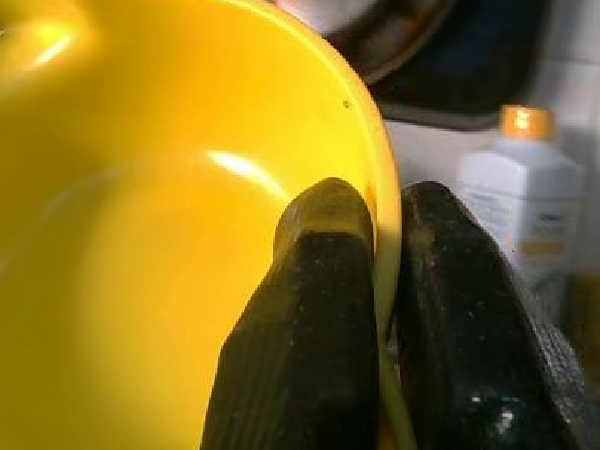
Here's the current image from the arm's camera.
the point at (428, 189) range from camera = 8.9 cm
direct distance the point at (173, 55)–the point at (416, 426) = 9.5 cm
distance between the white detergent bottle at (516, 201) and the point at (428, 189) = 36.5 cm
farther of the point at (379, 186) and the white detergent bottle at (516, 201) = the white detergent bottle at (516, 201)
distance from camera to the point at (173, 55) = 13.0 cm
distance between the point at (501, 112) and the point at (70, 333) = 41.0 cm
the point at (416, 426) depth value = 6.8 cm
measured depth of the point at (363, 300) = 6.7 cm
